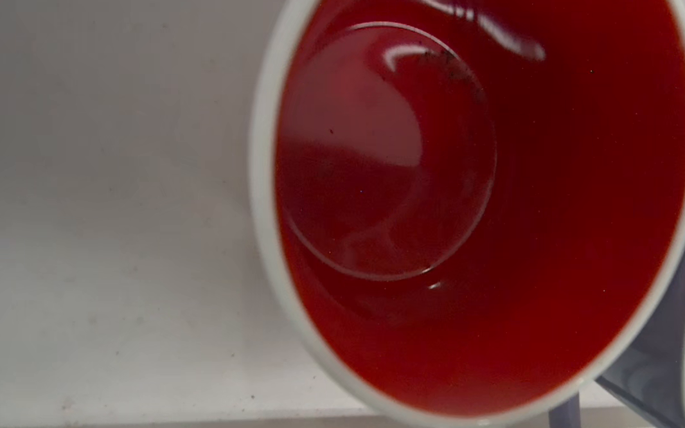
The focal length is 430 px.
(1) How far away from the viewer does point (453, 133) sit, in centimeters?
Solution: 13.5cm
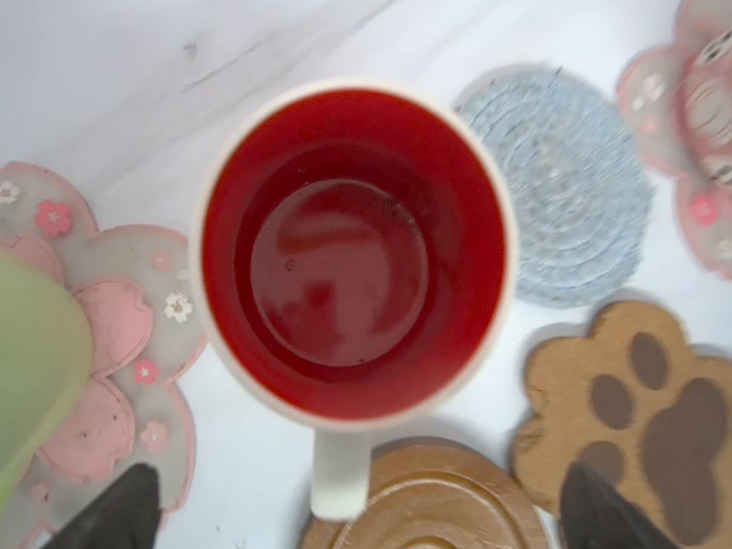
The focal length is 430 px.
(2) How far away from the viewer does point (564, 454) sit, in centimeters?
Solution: 19.8cm
